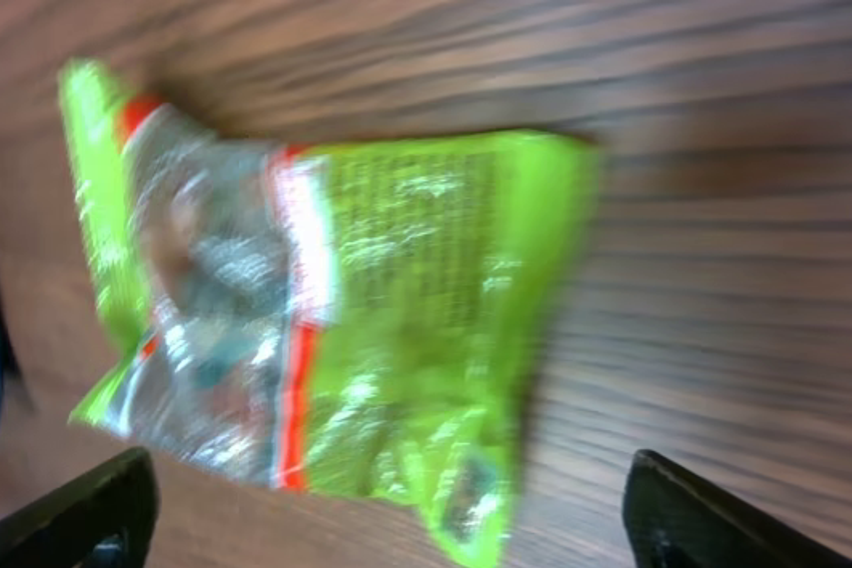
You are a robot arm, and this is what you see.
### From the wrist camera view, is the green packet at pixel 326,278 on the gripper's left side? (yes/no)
Yes.

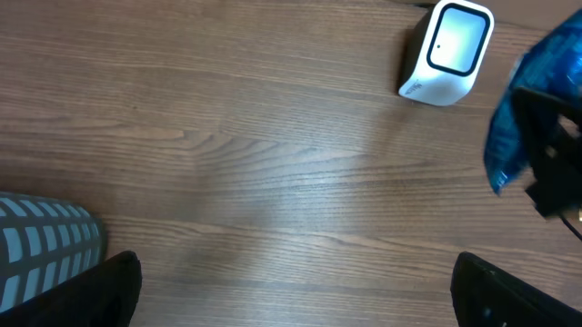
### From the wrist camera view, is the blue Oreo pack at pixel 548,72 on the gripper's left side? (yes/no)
No.

